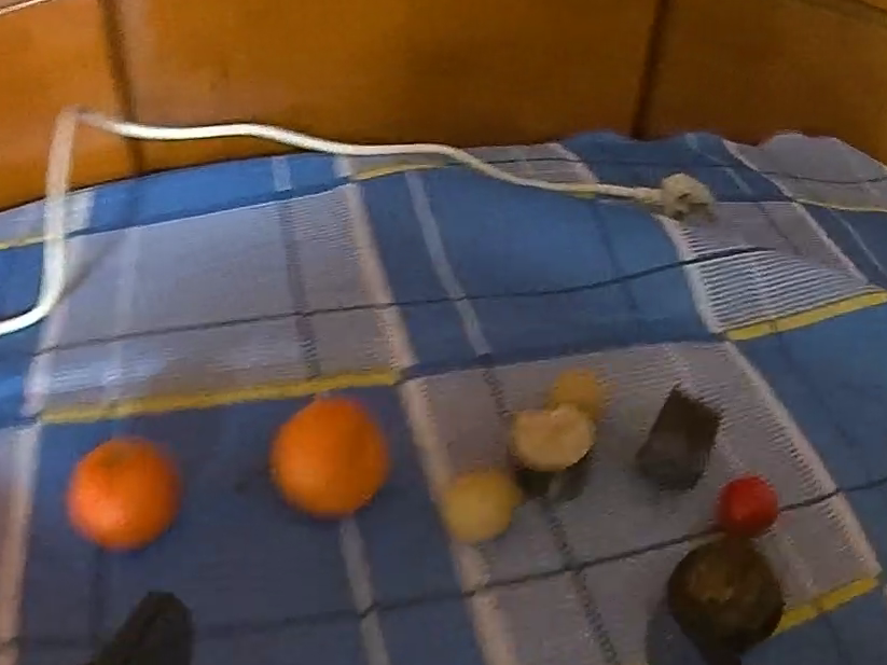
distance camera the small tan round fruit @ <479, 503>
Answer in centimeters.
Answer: 23.3
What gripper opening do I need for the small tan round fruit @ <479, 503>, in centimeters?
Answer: 2.9
